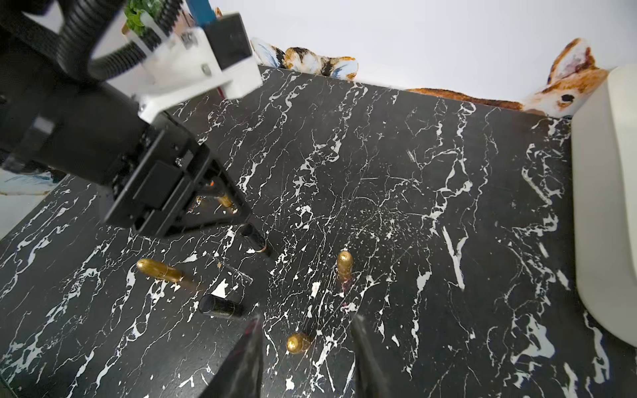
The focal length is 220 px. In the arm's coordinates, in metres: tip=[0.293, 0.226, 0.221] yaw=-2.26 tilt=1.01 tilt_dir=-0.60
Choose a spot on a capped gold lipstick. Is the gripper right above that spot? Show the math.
Capped gold lipstick: pixel (299, 343)
Going straight down, the gripper lands at: (335, 340)
Gap right in the picture: about -0.032 m
Gap up in the picture: about -0.005 m
Picture right, in the arm's axes = (cos(yaw), sin(yaw)) = (cos(-2.26), sin(-2.26)) = (-0.636, -0.772)
Picture up, in the arm's axes = (-sin(yaw), cos(yaw)) = (0.772, -0.636)
Move = gap right * picture right + gap up * picture up = -0.032 * (-0.636, -0.772) + (-0.005) * (0.772, -0.636) = (0.016, 0.028) m
Goal = tip + move = (0.293, 0.226) + (0.016, 0.028) = (0.309, 0.254) m
Length of the move = sqrt(0.016^2 + 0.028^2) = 0.032 m
Lined up (within 0.02 m)? 0.032 >= 0.02, so no
